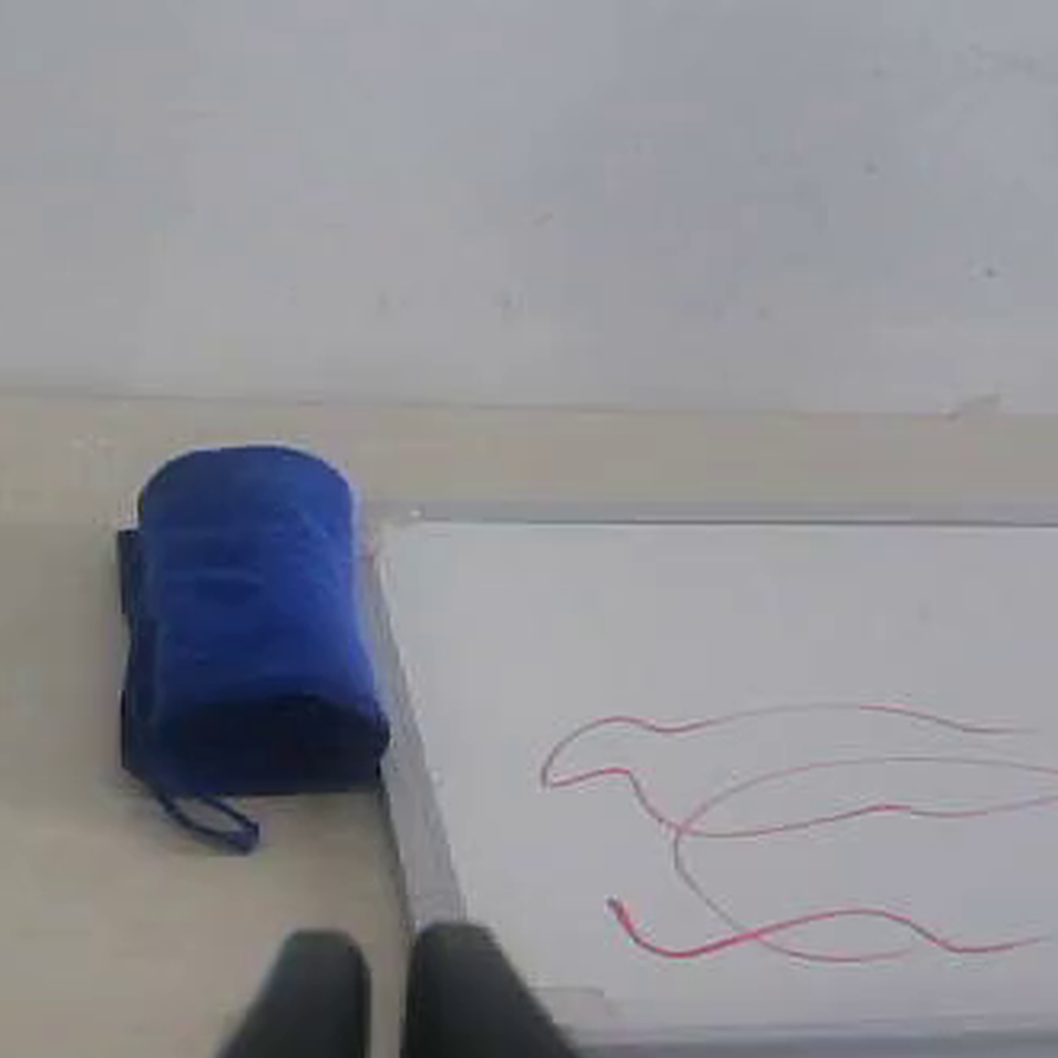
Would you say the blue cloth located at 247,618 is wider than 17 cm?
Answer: no
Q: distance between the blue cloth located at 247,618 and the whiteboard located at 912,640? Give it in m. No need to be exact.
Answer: 0.24
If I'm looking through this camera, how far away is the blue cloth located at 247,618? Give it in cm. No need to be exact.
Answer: 45
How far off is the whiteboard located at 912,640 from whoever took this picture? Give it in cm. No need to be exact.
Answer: 54
